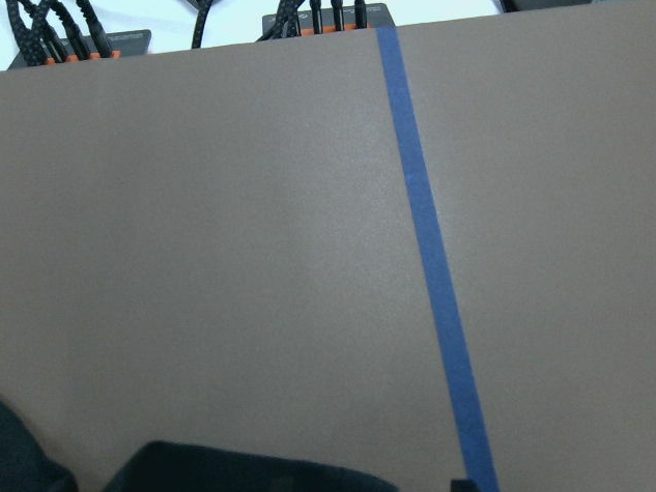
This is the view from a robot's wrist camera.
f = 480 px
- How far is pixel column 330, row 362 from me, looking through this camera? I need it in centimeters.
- 18.2 centimeters
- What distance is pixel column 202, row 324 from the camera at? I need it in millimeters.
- 188 millimeters
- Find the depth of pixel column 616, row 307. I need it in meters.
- 0.189 meters
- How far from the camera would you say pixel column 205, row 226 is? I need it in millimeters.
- 204 millimeters
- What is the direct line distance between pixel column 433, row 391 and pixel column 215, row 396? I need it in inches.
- 3.2 inches
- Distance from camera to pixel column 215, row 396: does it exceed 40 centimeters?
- no
